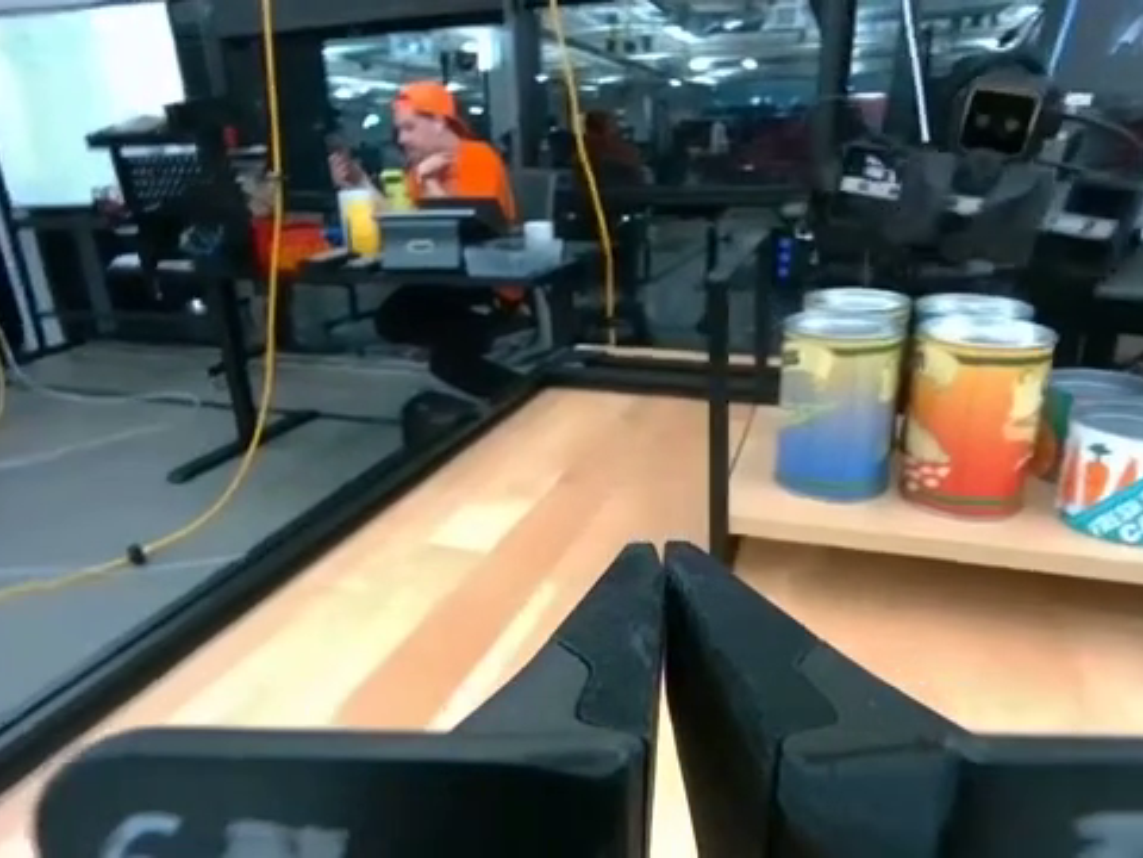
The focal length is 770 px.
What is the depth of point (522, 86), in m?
3.36
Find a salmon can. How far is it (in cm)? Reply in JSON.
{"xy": [982, 356], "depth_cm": 39.2}
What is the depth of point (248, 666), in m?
0.39
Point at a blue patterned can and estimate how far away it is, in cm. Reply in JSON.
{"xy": [1139, 444], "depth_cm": 37.6}
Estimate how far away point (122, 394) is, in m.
3.68
